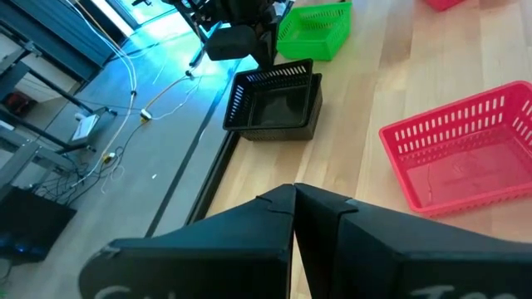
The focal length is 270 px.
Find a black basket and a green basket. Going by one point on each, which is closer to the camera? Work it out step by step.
Black basket: pixel (274, 106), depth ≈ 51.2 cm
Green basket: pixel (314, 29), depth ≈ 62.5 cm
Depths: 51.2 < 62.5
Closer to the camera: black basket
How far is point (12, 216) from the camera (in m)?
2.12
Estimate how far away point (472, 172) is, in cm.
30.3
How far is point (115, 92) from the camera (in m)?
3.55
